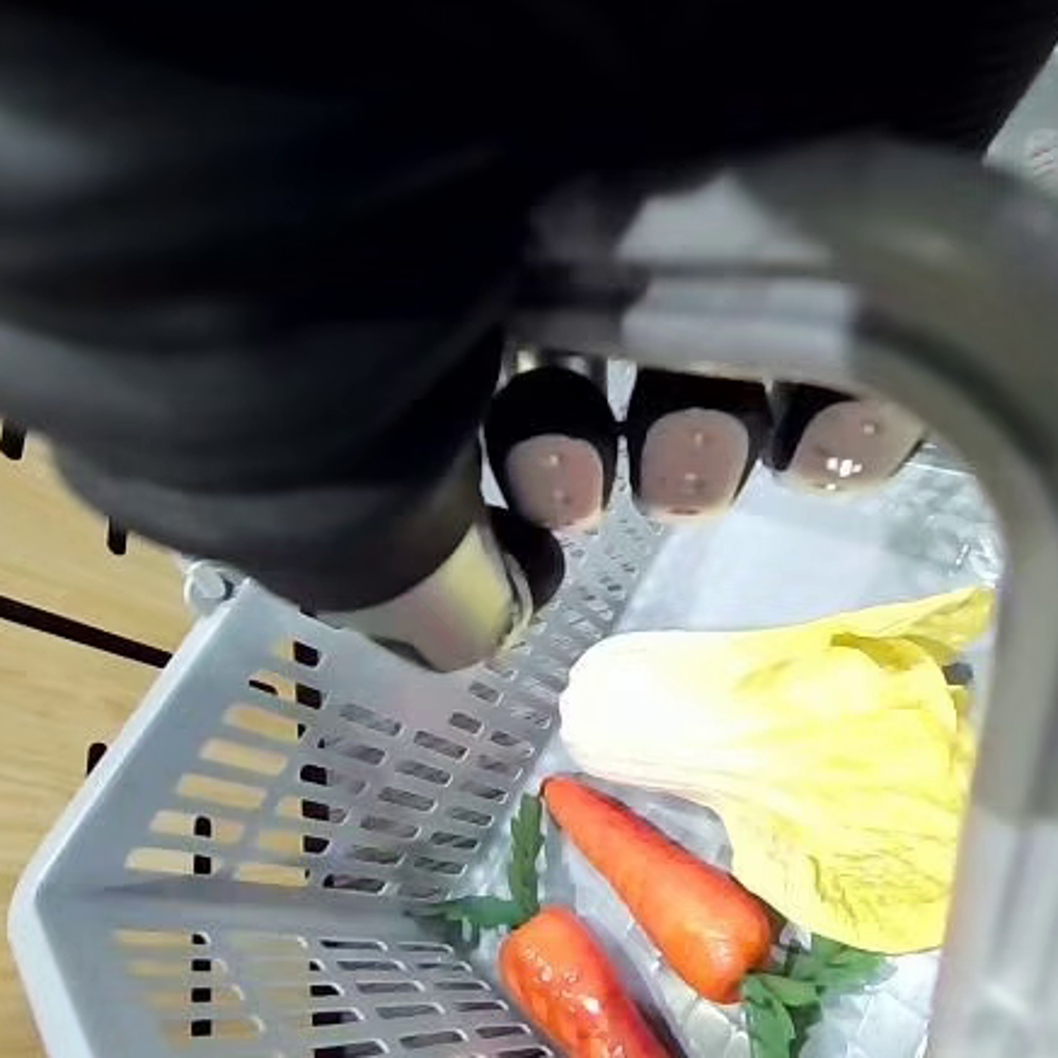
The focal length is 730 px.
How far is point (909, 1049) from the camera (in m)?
0.255
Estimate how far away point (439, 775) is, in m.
0.342
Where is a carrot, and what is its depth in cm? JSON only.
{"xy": [700, 916], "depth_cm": 28.9}
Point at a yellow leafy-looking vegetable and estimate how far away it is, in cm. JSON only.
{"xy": [851, 775], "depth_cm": 27.5}
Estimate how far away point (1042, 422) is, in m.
0.050
